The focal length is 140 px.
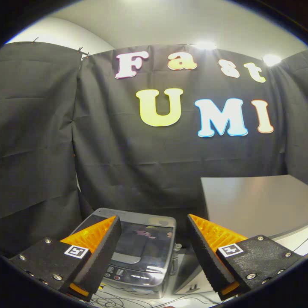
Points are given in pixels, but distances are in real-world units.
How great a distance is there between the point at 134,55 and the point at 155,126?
29.04 inches

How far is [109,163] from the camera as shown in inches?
35.41

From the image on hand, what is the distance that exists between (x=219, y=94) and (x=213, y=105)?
11.6 cm

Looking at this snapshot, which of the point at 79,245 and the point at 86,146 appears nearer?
the point at 79,245

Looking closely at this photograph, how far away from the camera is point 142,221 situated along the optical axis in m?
0.466

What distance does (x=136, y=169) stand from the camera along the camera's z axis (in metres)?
0.915

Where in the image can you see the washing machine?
(135, 257)

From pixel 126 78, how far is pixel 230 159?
0.991m

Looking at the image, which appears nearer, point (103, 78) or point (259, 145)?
point (259, 145)

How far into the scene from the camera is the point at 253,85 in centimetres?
76.0

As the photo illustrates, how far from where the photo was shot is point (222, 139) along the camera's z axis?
0.852 m

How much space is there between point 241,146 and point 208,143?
23.8cm

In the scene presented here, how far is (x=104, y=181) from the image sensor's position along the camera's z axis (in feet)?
2.940

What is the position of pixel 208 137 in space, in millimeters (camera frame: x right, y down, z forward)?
(360, -131, 876)

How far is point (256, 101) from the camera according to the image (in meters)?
0.763

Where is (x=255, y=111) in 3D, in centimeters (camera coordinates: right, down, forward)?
(72.8, -36.4, 77.2)

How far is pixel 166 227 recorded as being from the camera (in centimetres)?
43.7

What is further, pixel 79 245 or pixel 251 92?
pixel 251 92
